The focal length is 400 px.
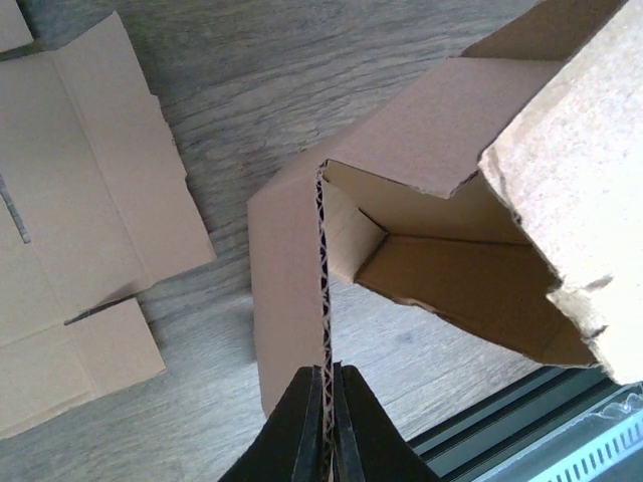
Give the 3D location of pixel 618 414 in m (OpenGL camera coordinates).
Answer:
(0.303, -0.176, -0.403)

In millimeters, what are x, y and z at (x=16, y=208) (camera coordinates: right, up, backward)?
(-213, 25, -268)

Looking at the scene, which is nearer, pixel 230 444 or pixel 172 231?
pixel 172 231

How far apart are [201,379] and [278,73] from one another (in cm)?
24.9

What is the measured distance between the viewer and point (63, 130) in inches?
10.84

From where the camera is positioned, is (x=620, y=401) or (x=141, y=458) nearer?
(x=141, y=458)

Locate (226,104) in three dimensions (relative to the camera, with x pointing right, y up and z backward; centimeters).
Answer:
(-7.7, 10.9, -30.6)

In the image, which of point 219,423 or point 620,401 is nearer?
point 219,423

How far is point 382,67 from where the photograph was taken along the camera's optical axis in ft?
1.115

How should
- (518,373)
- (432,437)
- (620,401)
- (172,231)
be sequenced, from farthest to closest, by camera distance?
(620,401), (518,373), (432,437), (172,231)

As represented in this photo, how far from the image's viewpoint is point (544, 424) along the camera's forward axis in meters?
0.386

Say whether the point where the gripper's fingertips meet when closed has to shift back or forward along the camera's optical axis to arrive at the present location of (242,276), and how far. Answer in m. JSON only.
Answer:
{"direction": "forward", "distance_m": 0.215}

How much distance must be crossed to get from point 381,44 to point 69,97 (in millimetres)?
248

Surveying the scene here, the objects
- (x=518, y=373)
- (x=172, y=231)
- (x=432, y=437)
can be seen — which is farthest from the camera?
(x=518, y=373)

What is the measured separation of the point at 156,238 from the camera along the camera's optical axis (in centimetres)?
28.1

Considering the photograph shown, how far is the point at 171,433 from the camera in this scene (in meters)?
0.297

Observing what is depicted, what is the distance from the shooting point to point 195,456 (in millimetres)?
302

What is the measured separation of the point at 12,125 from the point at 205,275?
166mm

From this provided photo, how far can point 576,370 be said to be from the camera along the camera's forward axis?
1.312ft

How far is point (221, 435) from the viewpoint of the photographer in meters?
0.307

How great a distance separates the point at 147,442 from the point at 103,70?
269 millimetres

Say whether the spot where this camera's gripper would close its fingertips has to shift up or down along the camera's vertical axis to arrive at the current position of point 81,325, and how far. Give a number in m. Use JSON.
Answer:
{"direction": "down", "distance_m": 0.023}

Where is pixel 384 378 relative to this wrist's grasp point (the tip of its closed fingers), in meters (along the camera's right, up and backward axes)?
(0.051, -0.082, -0.247)

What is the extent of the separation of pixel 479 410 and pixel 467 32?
0.353 m

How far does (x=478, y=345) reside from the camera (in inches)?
14.47

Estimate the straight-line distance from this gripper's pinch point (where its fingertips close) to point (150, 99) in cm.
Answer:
24.1

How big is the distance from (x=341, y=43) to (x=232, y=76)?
3.81 inches
